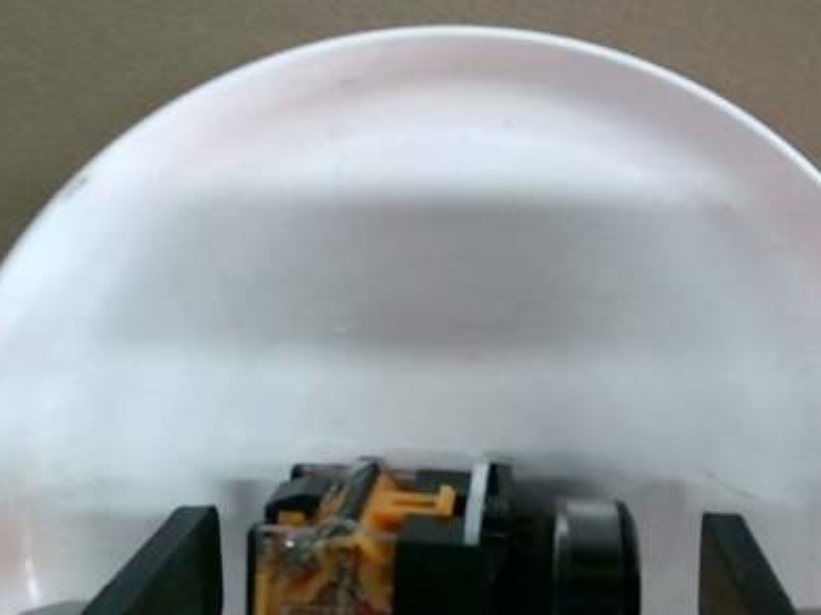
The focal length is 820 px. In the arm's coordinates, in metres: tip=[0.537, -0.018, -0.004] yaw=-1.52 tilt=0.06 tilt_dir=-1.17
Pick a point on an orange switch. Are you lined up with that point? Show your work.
Orange switch: at (443, 580)
Spot straight below the gripper: (467, 533)
Offset right in the image ~ -0.004 m
Offset up in the image ~ 0.005 m (as if seen from straight overhead; perspective puts the point's pixel below the landing spot)
Image right, in the arm's axes = (cos(yaw), sin(yaw)) = (cos(-1.52), sin(-1.52)) = (0.051, -0.999)
Image up, in the arm's axes = (-sin(yaw), cos(yaw)) = (0.999, 0.051)
Move = offset right * image right + offset up * image up = -0.004 * (0.051, -0.999) + 0.005 * (0.999, 0.051) = (0.005, 0.004) m
Target = tip + move = (0.537, -0.018) + (0.005, 0.004) = (0.542, -0.014) m
Distance to move = sqrt(0.005**2 + 0.004**2) = 0.006 m
Lined up (within 0.02 m)? 0.006 < 0.02, so yes
